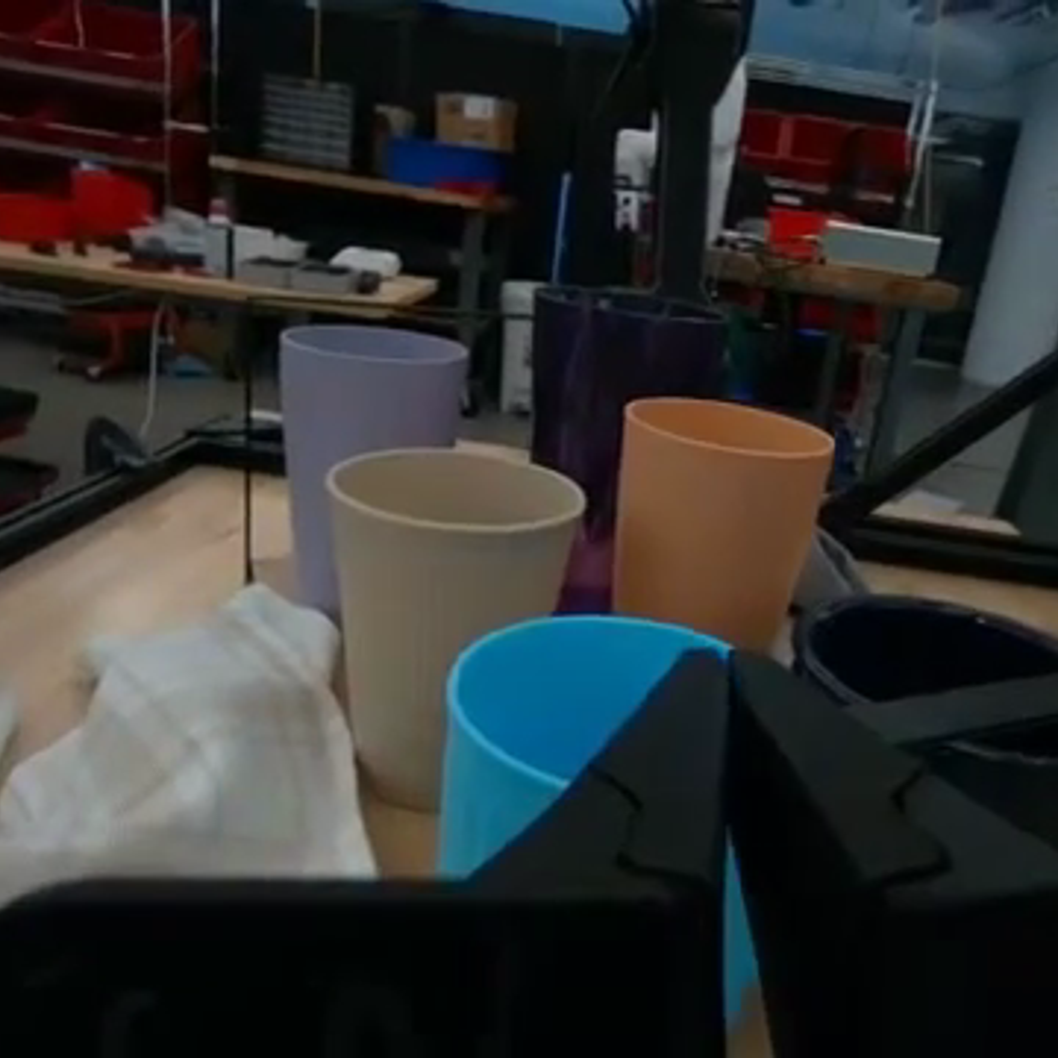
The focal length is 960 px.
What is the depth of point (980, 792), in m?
0.245
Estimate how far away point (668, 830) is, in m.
0.064
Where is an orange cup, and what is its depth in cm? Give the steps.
Position in the image: (721, 459)
Opposite edges: (617, 495), (808, 543)
Apparent span = √((808 - 617)² + (543 - 495)²) = 197 px
Real span ≈ 7.0 cm
Distance = focal length · real span / apparent span = 960 · 7.0 / 197 = 34.1 cm
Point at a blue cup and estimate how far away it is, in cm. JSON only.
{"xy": [551, 680], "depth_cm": 26.2}
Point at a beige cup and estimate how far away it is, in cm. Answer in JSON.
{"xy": [415, 601], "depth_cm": 29.1}
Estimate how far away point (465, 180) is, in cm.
458.2
